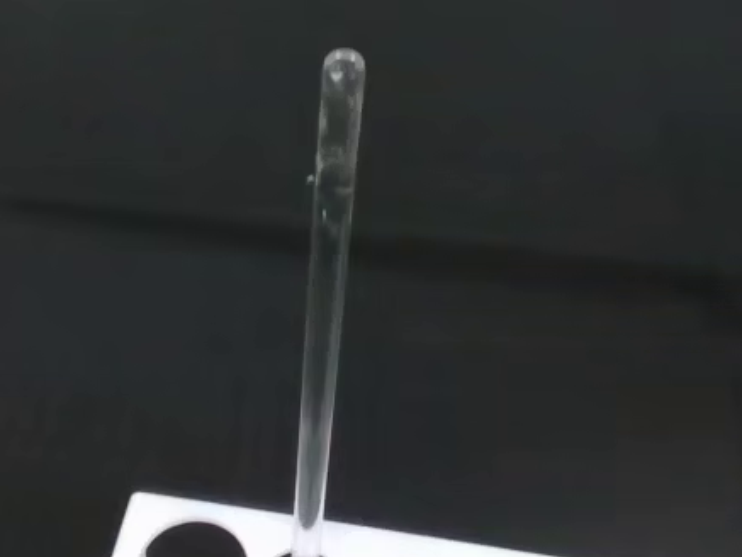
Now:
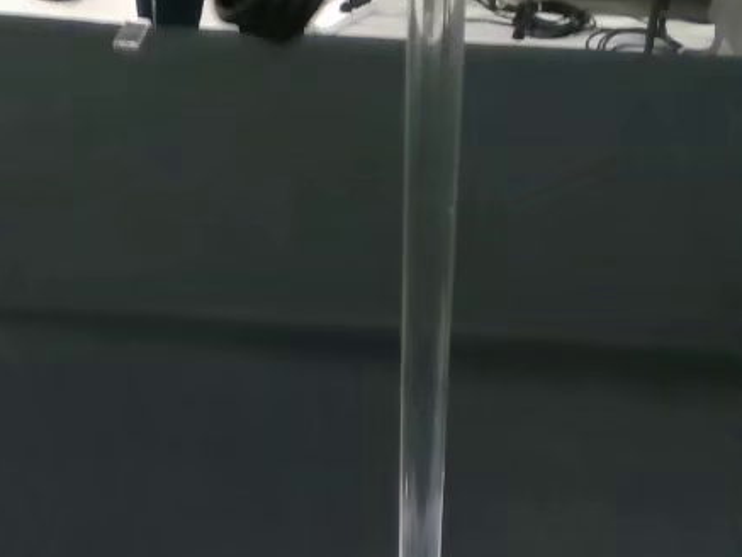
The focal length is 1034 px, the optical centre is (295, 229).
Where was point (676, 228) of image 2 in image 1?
[646, 136]
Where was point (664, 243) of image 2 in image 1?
[632, 151]
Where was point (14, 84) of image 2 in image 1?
out of view
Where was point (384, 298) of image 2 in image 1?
[364, 197]
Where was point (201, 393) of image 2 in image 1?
[192, 280]
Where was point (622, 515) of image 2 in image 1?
[545, 402]
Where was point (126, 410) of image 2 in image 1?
[127, 293]
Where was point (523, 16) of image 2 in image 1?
out of view
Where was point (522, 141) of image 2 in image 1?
[515, 43]
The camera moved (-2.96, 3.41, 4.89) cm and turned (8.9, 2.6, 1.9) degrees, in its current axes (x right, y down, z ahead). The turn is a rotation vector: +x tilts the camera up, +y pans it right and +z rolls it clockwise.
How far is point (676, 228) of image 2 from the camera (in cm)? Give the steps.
In image 1: (646, 136)
Lens distortion: small
Without the rotation = (646, 136) rotated by (-8.9, -2.6, -1.9) degrees = (593, 287)
Disparity in x = 593 − 676 = -83 px
Pixels from centre = 593 − 295 = 298 px
Depth = (focal length × move right − pixels from centre × move ahead) / disparity = (1034 × (-2.96) − 298 × 4.89) / (-83) = (-3060.64 − 1457.22) / (-83) = -4517.86 / (-83) = 54.4 cm
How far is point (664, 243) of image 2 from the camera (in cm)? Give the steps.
In image 1: (632, 151)
Lens distortion: small
Without the rotation = (632, 151) rotated by (-8.9, -2.6, -1.9) degrees = (581, 302)
Disparity in x = 581 − 664 = -83 px
Pixels from centre = 581 − 295 = 286 px
Depth = (focal length × move right − pixels from centre × move ahead) / disparity = (1034 × (-2.96) − 286 × 4.89) / (-83) = (-3060.64 − 1398.54) / (-83) = -4459.18 / (-83) = 53.7 cm
